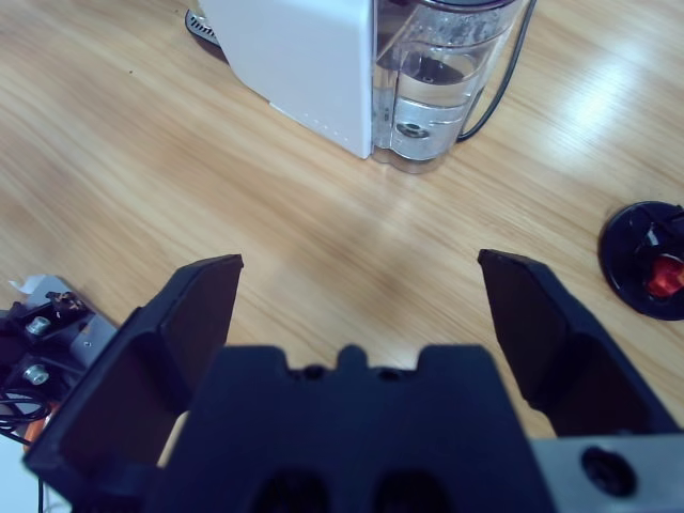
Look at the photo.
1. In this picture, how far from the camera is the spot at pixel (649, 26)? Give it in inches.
13.3
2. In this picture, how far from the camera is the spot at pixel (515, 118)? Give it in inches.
12.7
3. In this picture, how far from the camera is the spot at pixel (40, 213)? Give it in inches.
12.8
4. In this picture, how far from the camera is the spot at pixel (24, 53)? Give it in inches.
14.8
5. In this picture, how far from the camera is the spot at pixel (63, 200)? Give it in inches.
12.9
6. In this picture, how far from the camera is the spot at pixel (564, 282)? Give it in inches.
11.3
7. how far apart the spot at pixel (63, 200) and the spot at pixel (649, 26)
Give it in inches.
26.5
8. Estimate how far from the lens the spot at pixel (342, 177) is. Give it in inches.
12.5
